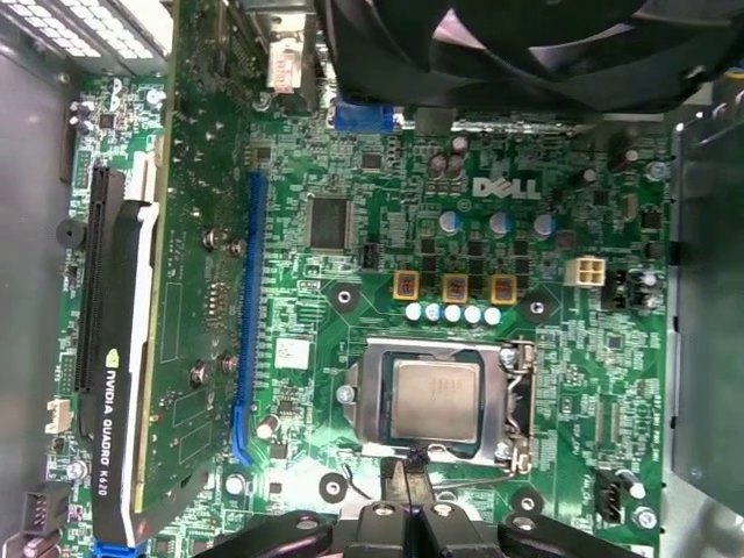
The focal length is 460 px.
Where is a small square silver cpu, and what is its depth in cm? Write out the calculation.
Pixel: (435, 392)
Edges: (391, 399), (477, 402)
Span in the image = sqrt((477 - 391)**2 + (402 - 399)**2) = 86 px
True span ~ 3.2 cm
Depth = focal length * true span / span in the image = 460 * 3.2 / 86 = 17.1 cm
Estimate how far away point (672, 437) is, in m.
0.18
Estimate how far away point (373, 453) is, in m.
0.17
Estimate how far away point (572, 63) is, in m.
0.12
